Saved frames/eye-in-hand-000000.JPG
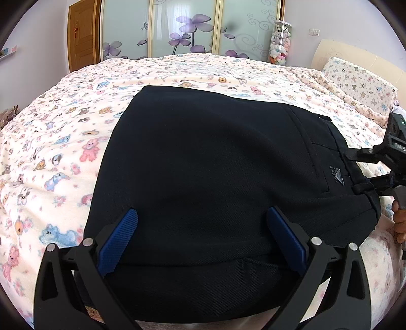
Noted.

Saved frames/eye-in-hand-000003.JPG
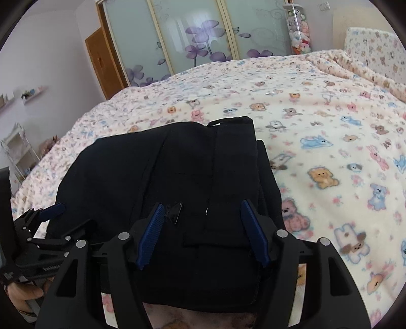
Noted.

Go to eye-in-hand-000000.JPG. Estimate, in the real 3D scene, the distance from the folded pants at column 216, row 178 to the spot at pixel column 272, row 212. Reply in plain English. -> distance from the folded pants at column 216, row 178 to the spot at pixel column 272, row 212 is roughly 4.8 centimetres
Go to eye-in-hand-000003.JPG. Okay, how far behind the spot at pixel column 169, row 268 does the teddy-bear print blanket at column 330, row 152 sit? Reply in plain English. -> Compared with the spot at pixel column 169, row 268, the teddy-bear print blanket at column 330, row 152 is farther from the lens by 6.2 centimetres.
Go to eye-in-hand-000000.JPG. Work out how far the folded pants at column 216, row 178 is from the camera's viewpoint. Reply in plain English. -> From where the picture was taken, the folded pants at column 216, row 178 are about 11.4 centimetres away.
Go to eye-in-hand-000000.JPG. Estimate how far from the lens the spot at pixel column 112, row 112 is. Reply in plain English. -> The scene depth at the spot at pixel column 112, row 112 is 25.0 centimetres.
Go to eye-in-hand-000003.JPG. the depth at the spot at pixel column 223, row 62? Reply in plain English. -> From the lens, the spot at pixel column 223, row 62 is about 85.4 centimetres away.
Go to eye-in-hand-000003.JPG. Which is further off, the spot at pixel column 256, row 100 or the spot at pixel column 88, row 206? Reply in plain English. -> In terms of distance to the camera, between the spot at pixel column 256, row 100 and the spot at pixel column 88, row 206 the larger belongs to the spot at pixel column 256, row 100.
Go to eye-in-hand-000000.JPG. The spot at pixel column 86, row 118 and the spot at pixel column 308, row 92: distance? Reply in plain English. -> Between the spot at pixel column 86, row 118 and the spot at pixel column 308, row 92, the distance is 81.1 centimetres.
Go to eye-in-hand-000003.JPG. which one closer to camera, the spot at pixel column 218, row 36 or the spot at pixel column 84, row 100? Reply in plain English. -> Between the spot at pixel column 218, row 36 and the spot at pixel column 84, row 100, the one that comes first in depth is the spot at pixel column 218, row 36.
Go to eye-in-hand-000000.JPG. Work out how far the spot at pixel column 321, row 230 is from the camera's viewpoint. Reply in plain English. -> In camera coordinates, the spot at pixel column 321, row 230 has a depth of 9.6 centimetres.
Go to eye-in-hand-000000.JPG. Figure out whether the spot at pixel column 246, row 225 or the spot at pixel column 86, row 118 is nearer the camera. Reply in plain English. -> The nearer to the camera, of the spot at pixel column 86, row 118 and the spot at pixel column 246, row 225, is the spot at pixel column 246, row 225.
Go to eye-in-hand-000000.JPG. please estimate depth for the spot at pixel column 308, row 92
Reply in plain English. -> The range from the camera to the spot at pixel column 308, row 92 is 53.5 centimetres.
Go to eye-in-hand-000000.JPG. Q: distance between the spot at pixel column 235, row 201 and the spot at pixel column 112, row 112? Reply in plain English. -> distance from the spot at pixel column 235, row 201 to the spot at pixel column 112, row 112 is roughly 27.4 centimetres
